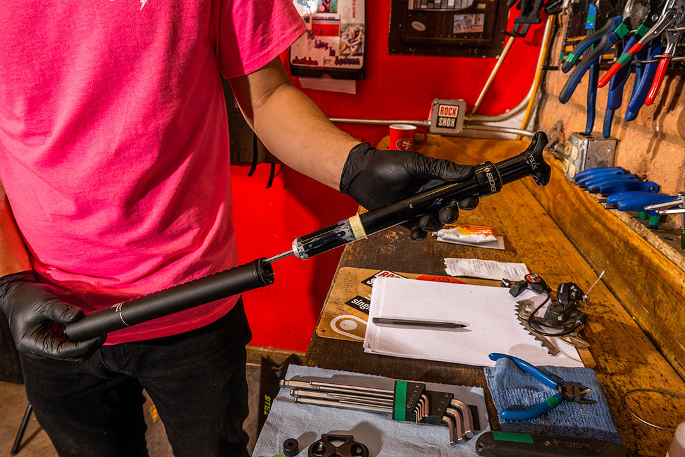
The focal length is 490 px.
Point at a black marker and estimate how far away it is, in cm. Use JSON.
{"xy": [417, 322], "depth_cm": 67.8}
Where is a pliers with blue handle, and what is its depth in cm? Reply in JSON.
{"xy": [548, 381], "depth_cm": 57.4}
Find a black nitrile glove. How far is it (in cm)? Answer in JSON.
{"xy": [402, 182], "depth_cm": 58.7}
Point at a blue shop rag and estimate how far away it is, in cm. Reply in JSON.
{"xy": [563, 413], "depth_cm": 54.4}
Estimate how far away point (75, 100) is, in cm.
57.8
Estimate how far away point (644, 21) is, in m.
0.72
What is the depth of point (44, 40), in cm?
57.1
